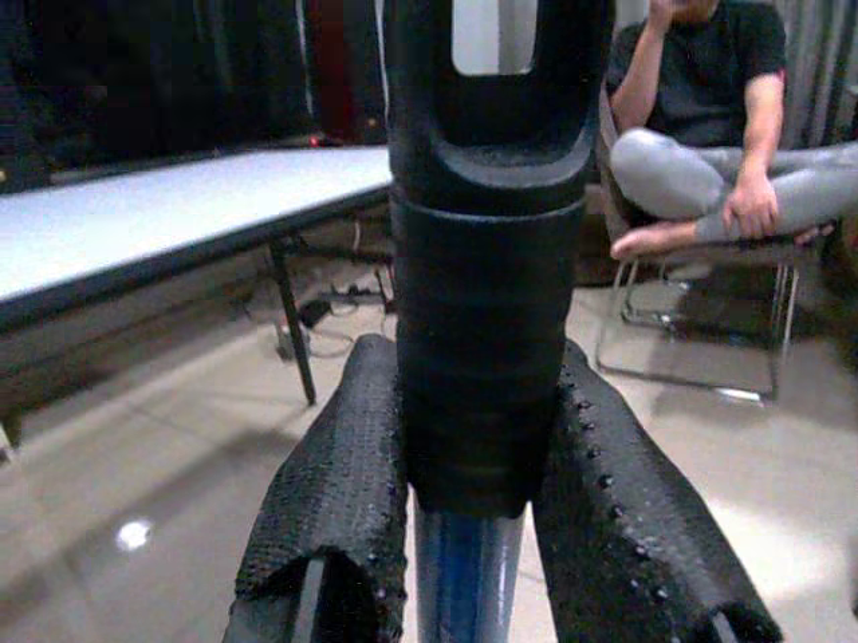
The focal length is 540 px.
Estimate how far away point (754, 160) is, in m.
1.168
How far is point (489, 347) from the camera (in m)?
0.068
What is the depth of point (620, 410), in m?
0.073
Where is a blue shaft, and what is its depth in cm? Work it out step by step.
Location: (465, 555)
Edges: (418, 575), (515, 575)
Size in pixels = 515 − 418 = 97 px
Real size ≈ 1.8 cm
Depth = focal length × real size ÷ size in pixels = 540 × 1.8 ÷ 97 = 10.0 cm
